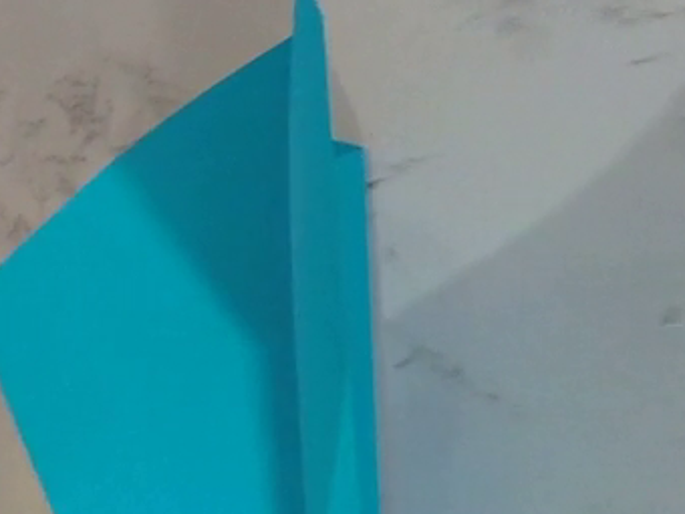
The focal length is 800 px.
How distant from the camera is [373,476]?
6.09 inches

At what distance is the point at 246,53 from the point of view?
20.9 centimetres

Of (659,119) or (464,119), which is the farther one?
(464,119)

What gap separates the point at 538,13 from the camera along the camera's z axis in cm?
14.8

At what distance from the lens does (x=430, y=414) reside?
5.91 inches

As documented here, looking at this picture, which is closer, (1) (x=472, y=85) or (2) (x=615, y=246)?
(2) (x=615, y=246)

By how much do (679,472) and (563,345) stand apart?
0.027m

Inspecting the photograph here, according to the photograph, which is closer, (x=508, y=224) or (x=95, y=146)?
(x=508, y=224)

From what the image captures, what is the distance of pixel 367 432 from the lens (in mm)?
156

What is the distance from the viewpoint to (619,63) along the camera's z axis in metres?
0.136

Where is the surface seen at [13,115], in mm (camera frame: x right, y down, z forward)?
(-129, -55, 311)

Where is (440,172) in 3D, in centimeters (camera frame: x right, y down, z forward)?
(1.9, -1.6, 15.8)

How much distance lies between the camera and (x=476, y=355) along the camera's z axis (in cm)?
14.5

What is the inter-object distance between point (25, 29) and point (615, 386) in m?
0.273

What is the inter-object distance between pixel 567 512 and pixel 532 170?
0.194 ft

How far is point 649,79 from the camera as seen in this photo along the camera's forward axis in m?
0.132

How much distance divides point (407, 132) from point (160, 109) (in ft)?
0.318
